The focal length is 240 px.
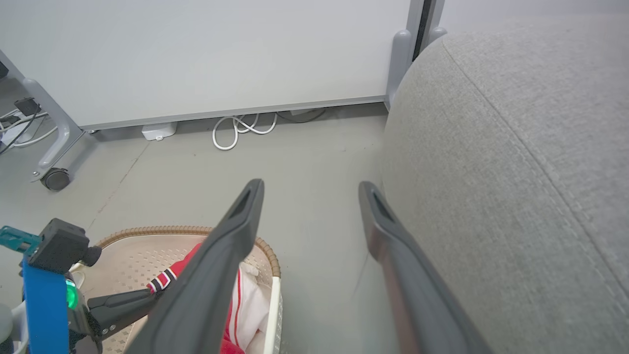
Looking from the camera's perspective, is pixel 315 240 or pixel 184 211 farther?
pixel 184 211

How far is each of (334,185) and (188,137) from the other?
1.600 feet

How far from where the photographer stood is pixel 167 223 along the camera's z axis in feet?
1.77

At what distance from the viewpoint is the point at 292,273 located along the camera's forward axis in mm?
445

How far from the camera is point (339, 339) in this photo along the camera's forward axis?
37.1cm

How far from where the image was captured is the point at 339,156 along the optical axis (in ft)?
2.08

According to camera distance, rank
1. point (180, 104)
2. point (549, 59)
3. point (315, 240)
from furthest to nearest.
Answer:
point (180, 104) → point (315, 240) → point (549, 59)

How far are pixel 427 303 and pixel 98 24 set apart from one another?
0.76 meters

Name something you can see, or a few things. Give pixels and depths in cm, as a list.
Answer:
- white panel (221,49): 55.6 cm
- basket (147,231): 34.0 cm
- castor leg (54,180): 62.1 cm
- seat (516,172): 14.6 cm

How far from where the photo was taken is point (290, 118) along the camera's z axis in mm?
753

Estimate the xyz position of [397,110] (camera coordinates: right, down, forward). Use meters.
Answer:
(0.115, -0.087, 0.325)

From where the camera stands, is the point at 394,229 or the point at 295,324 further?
the point at 295,324

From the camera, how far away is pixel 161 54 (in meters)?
0.56

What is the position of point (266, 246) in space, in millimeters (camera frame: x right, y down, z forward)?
(-60, 93, 311)

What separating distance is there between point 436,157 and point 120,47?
708mm

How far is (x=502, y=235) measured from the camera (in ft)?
0.46

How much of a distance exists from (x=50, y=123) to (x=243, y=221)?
4.328 feet

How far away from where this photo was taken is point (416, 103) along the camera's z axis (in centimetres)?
26.6
